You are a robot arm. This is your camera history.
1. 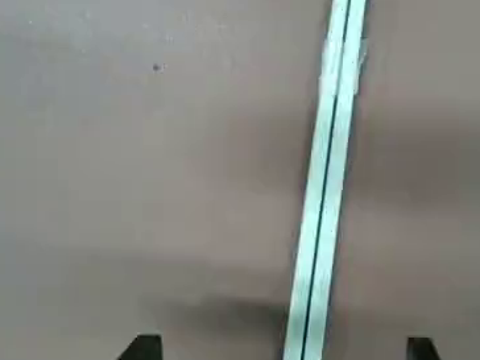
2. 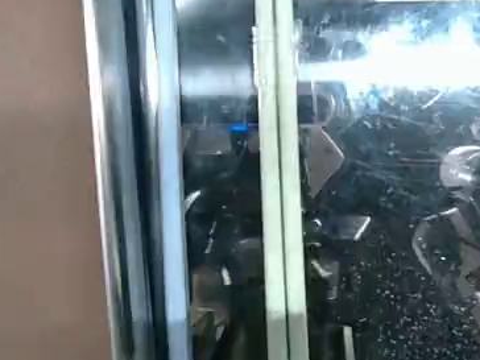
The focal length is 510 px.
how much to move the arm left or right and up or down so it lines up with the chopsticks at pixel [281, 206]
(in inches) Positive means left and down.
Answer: [0.1, -1.7]
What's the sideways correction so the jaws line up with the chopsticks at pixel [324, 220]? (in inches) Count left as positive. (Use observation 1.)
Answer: -0.4
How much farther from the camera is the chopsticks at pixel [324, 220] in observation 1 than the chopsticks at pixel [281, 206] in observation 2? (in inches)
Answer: 1.0
